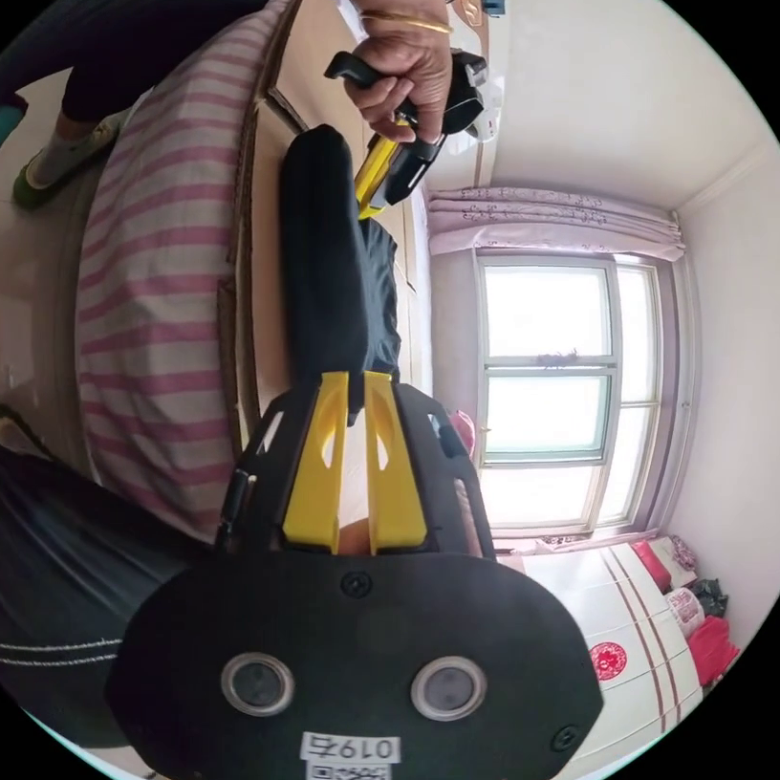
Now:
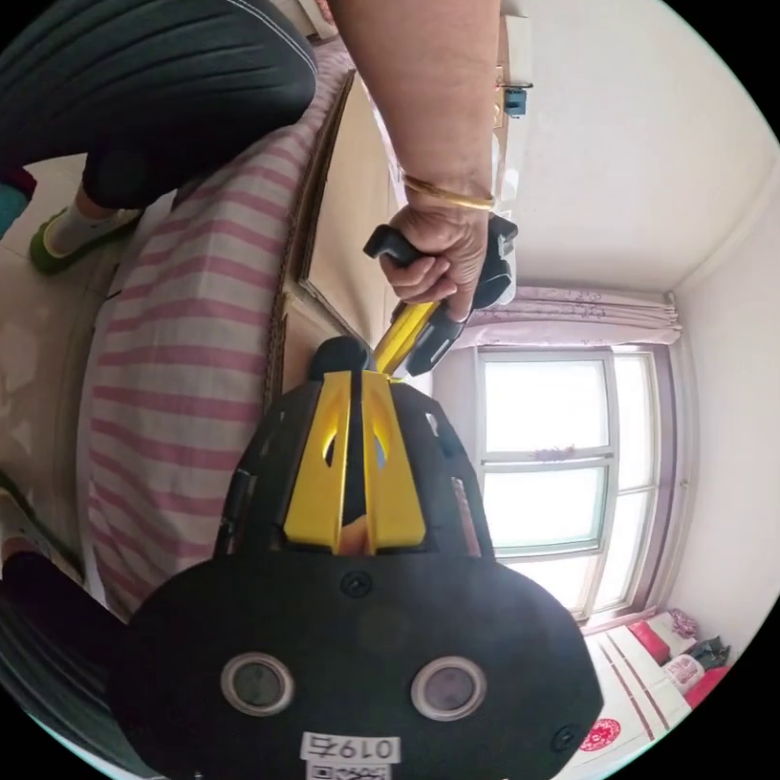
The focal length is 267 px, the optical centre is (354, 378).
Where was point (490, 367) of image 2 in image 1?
[490, 271]
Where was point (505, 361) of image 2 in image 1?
[504, 266]
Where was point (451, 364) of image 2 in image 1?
[448, 266]
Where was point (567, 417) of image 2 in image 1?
[569, 323]
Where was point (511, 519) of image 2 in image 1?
[515, 424]
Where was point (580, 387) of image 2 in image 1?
[582, 295]
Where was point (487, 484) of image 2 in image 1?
[491, 388]
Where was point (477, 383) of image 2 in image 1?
[477, 288]
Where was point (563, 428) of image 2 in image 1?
[565, 334]
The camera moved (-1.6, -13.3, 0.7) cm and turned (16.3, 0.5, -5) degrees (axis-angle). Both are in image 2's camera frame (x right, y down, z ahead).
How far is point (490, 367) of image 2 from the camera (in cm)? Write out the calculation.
In image 1: (490, 271)
Lens distortion: too large to triangulate
Depth by eye ≈ 260.1 cm
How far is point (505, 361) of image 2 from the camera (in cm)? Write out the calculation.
In image 1: (504, 266)
Lens distortion: too large to triangulate
Depth by eye ≈ 255.2 cm
